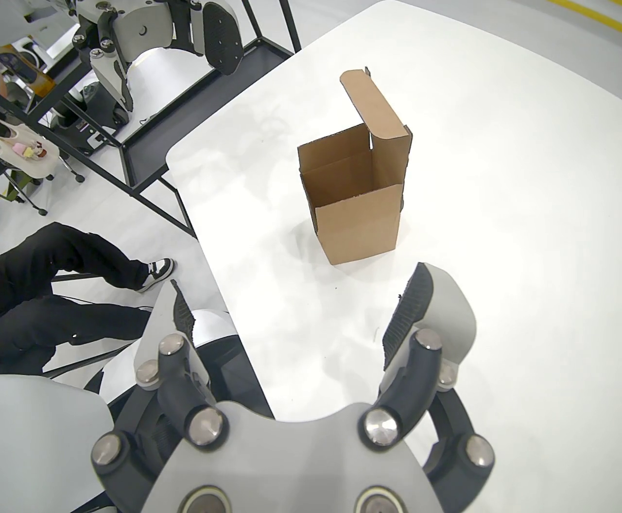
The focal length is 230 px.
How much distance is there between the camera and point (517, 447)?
0.617ft

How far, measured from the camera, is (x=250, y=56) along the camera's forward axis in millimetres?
859

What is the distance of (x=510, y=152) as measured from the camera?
0.276 m

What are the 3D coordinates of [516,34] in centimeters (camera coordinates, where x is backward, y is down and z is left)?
(-89.3, -97.0, -91.1)

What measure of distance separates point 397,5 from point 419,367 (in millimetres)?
660

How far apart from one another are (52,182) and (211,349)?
7.703ft

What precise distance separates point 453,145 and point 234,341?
23.15 inches

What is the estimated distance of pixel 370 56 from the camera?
0.398 m

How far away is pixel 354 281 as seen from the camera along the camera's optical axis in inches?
11.06

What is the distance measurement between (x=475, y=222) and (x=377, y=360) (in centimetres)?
19.0

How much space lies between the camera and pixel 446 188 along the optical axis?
286 millimetres

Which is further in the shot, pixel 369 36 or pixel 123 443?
pixel 369 36

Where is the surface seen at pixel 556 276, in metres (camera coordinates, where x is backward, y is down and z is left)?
(-0.222, 0.020, -0.249)

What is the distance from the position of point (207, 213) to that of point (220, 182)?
0.198 ft

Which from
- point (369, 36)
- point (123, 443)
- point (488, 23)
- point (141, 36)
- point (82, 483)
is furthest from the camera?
point (488, 23)

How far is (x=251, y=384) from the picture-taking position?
0.577m

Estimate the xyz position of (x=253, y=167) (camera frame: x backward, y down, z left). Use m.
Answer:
(-0.395, -0.147, 0.091)

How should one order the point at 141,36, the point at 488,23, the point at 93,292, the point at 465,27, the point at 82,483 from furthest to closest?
the point at 93,292 → the point at 488,23 → the point at 465,27 → the point at 82,483 → the point at 141,36

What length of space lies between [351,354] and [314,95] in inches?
16.63

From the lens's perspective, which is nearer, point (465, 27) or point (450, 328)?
point (450, 328)

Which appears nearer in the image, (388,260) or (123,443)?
(123,443)

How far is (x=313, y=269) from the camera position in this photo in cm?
30.1

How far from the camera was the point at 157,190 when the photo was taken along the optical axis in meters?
1.247
